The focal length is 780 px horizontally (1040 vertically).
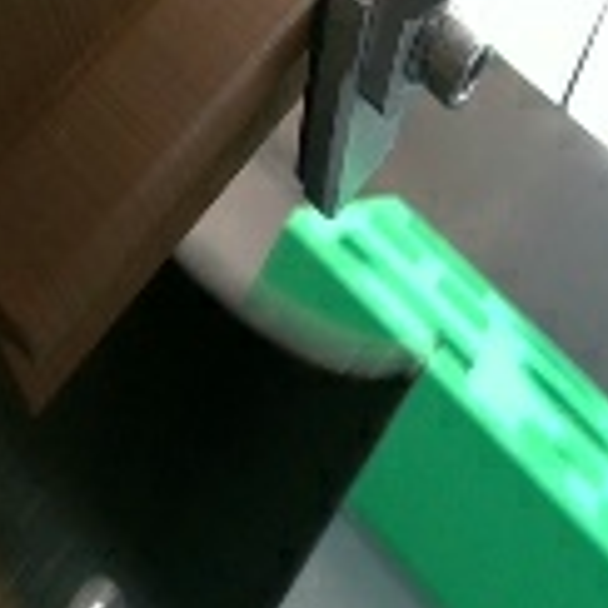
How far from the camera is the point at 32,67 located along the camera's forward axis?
0.10m

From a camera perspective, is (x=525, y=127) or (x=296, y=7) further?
(x=525, y=127)

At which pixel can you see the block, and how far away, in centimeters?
(112, 27), 11.0 centimeters

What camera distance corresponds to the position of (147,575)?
169 mm

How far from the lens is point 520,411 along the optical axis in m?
0.31

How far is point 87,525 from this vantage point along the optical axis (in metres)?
0.17

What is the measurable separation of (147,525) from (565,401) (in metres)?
0.28

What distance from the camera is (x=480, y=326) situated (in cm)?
37.6

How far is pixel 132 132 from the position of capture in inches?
4.19

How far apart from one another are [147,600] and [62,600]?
21 mm

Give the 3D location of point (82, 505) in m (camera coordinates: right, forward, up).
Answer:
(-0.049, 0.172, -0.034)

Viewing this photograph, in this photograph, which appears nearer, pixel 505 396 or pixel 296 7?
pixel 296 7

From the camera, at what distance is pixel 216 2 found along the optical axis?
115mm

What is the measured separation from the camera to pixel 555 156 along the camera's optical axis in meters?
0.56

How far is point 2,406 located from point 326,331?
0.13 m

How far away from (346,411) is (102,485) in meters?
0.06

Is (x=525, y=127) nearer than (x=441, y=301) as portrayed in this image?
No

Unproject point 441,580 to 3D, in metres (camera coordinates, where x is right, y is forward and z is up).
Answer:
(0.044, 0.278, -0.069)
